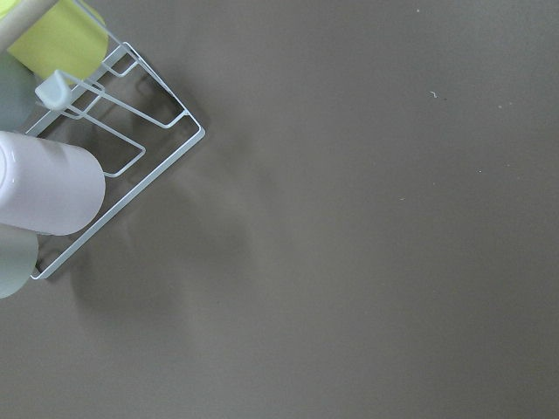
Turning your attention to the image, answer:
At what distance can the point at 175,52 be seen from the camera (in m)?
0.43

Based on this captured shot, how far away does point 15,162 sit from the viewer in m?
0.26

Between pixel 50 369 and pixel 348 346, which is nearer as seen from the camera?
pixel 348 346

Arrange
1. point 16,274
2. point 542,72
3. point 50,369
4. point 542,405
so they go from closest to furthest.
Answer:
point 16,274, point 542,405, point 542,72, point 50,369

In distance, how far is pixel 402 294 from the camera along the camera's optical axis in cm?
37.0

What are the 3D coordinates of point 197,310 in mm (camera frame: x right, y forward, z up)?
(-80, 394, -96)

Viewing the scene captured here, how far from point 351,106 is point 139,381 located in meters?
0.34

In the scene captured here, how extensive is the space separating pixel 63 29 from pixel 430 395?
426 millimetres

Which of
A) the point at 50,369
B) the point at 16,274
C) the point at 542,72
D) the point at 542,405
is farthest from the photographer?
the point at 50,369

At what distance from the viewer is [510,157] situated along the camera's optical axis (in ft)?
1.22

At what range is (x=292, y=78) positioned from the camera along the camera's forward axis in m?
0.41

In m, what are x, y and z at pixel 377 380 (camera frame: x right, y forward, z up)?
(0.088, 0.365, -0.151)

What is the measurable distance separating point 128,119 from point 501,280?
395 mm

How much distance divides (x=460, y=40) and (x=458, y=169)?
127 millimetres

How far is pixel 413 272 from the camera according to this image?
1.217 feet

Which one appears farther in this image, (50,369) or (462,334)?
(50,369)

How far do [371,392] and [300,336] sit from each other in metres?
0.08

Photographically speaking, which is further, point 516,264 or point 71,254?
point 71,254

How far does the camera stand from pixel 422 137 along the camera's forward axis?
0.38 meters

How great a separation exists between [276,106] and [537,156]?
247 millimetres

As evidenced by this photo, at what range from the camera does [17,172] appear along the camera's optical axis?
26.2 centimetres

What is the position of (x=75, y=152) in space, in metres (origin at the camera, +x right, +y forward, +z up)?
(-0.157, 0.313, 0.046)

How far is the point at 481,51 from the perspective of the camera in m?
0.39
